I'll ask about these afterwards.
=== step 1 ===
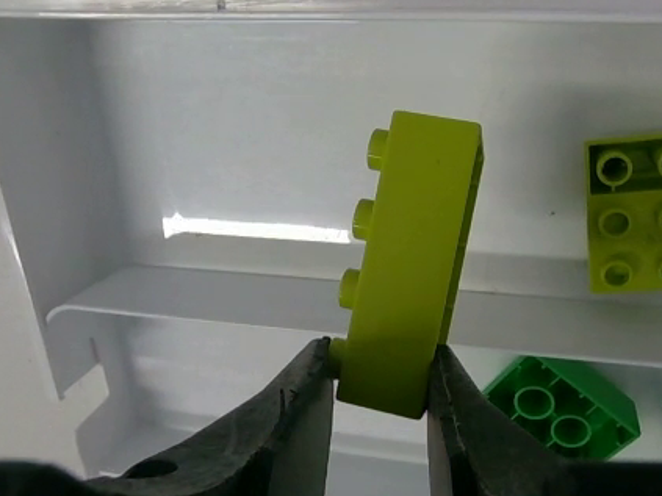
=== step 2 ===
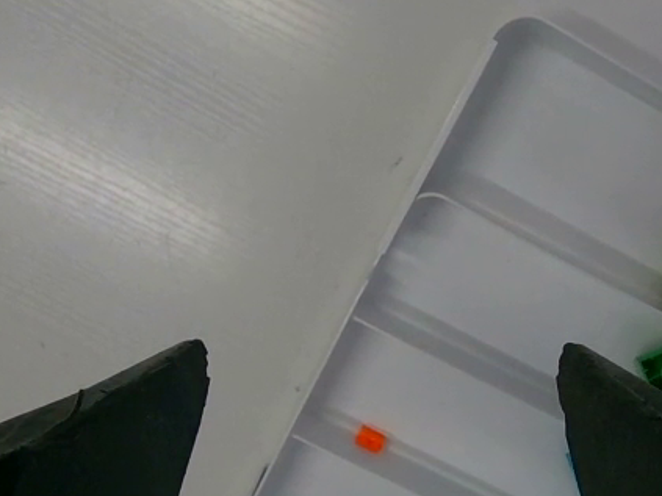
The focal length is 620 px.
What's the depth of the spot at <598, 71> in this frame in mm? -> 310 millimetres.
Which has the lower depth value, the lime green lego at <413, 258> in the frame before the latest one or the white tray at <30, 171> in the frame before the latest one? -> The lime green lego.
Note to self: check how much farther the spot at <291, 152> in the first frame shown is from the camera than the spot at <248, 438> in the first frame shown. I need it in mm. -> 129 millimetres.
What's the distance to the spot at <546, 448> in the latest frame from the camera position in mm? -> 358 millimetres.
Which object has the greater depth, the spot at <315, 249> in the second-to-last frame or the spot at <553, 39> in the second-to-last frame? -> The spot at <315, 249> in the second-to-last frame.
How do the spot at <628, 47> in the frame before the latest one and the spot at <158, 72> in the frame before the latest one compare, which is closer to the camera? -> The spot at <628, 47> in the frame before the latest one.
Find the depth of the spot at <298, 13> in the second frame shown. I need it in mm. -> 336 millimetres.
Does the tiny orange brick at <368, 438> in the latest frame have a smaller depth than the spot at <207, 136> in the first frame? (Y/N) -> N.
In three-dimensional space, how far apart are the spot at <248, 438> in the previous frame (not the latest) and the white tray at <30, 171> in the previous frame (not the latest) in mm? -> 165 millimetres.
